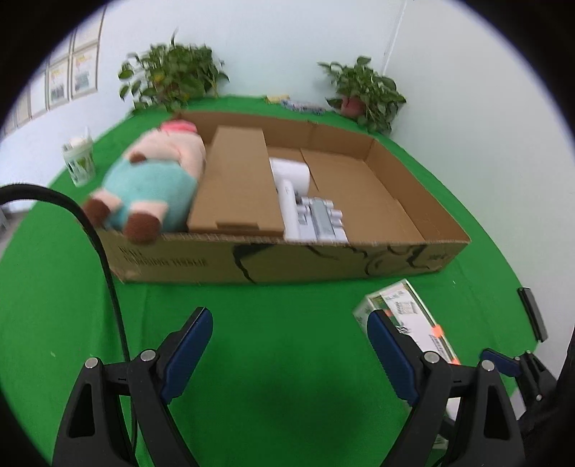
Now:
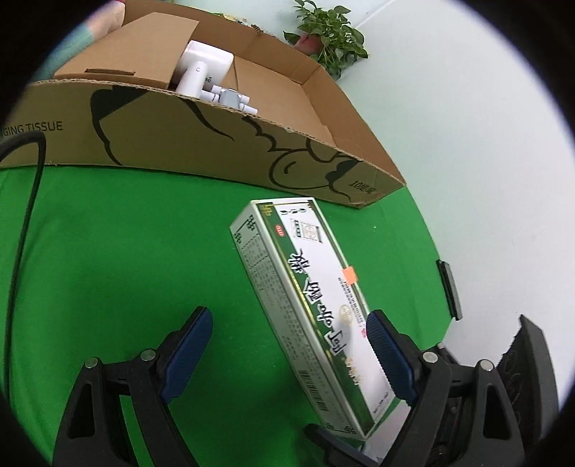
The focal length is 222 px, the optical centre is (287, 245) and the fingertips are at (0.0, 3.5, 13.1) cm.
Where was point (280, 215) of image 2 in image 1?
[386, 301]
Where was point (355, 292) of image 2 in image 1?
[442, 342]
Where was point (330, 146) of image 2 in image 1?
[404, 243]
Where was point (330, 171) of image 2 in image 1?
[408, 257]
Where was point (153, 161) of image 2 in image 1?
[280, 278]
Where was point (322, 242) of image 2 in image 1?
[417, 313]
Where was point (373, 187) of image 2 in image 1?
[444, 254]
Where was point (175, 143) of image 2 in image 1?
[298, 267]
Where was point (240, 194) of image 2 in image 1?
[348, 289]
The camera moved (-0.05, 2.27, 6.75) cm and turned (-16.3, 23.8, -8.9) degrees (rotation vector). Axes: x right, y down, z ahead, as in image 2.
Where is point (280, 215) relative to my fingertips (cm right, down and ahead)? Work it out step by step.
Match in image 1: (386, 301)
Lens distortion: too large to triangulate
Depth by eye ≈ 13.3 cm
Right of the camera = (x − centre x) × depth ÷ focal length = (280 − 287) × 13.3 ÷ 222 = -0.4 cm
Down from the camera = (y − centre y) × depth ÷ focal length = (215 − 245) × 13.3 ÷ 222 = -1.8 cm
From the fingertips = (right, down, depth) − fingertips = (-0.4, -1.8, 13.3) − (0.0, 3.5, 13.1) = (-0.4, -5.3, 0.2) cm
Between the fingers? no
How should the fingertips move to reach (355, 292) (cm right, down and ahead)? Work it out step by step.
Match in image 1: (442, 342)
Lens distortion: too large to triangulate
Depth by eye ≈ 14.4 cm
Right of the camera ≈ 4.6 cm
Down from the camera ≈ 3.2 cm
From the fingertips = (right, down, depth) − fingertips = (4.6, 3.2, 14.4) − (0.0, 3.5, 13.1) = (4.6, -0.3, 1.3) cm
Between the fingers? maybe
